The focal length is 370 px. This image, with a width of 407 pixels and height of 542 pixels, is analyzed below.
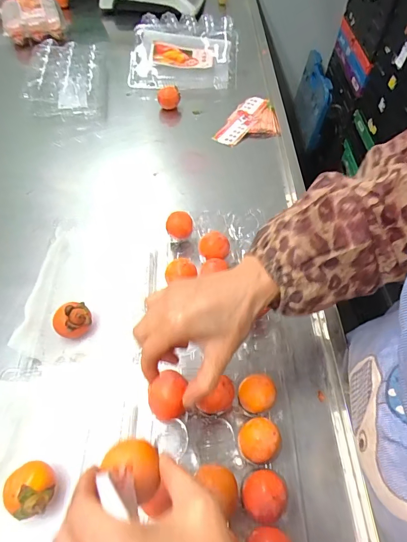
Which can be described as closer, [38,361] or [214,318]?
[214,318]

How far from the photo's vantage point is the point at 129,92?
2.582 ft

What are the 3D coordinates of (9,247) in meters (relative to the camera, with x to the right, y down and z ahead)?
(-0.284, -0.034, 0.539)

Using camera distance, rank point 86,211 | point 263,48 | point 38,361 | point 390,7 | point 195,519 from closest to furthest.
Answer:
point 195,519 < point 38,361 < point 86,211 < point 263,48 < point 390,7

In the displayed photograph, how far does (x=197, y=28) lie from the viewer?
0.796 meters

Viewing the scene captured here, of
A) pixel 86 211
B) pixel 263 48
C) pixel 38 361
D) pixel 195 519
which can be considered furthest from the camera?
pixel 263 48

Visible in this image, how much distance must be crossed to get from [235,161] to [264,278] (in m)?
0.423

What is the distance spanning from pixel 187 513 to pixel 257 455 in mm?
156

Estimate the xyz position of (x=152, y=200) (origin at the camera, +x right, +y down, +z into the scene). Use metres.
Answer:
(-0.083, -0.115, 0.597)

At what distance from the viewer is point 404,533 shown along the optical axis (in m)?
0.264

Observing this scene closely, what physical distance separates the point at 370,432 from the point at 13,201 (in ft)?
1.884

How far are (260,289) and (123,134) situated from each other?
53.6 cm

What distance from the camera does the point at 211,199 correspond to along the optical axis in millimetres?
606

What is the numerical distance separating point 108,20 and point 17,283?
0.845 metres

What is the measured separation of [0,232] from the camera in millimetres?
546

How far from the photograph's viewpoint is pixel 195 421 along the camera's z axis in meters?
0.382

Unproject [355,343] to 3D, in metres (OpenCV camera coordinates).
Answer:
(0.167, 0.080, 0.404)

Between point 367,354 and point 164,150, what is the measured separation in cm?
48.5

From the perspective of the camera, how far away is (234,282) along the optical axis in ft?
1.027

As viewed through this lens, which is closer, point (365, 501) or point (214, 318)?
point (214, 318)

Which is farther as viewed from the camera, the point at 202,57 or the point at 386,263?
the point at 202,57

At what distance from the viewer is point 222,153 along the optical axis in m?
0.678

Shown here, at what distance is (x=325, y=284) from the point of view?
0.992 feet
